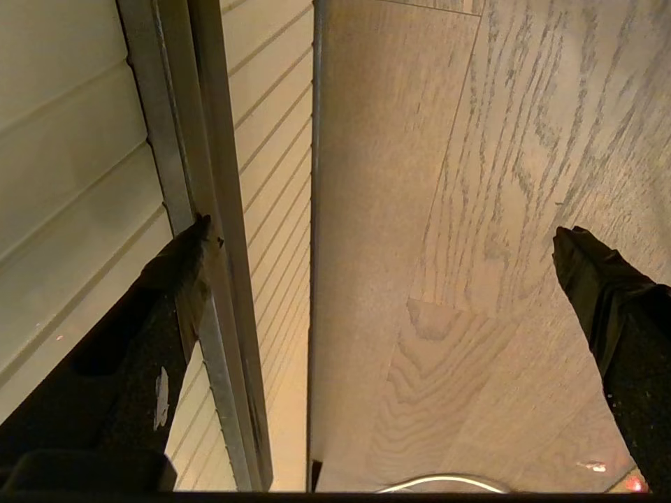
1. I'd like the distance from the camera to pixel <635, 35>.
In camera coordinates, pixel <635, 35> has a depth of 30.0 cm.
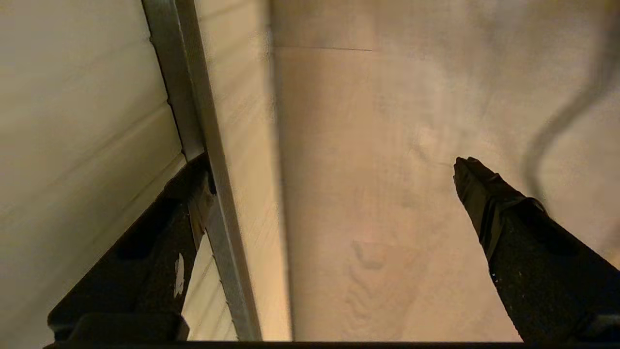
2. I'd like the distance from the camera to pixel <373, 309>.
In camera coordinates, pixel <373, 309> has a depth of 63.3 cm.
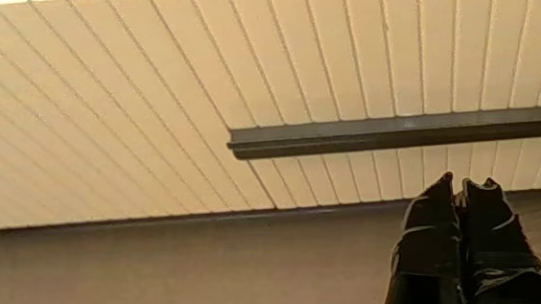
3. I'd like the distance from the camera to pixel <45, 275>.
In camera coordinates, pixel <45, 275> has a depth of 78.6 cm.
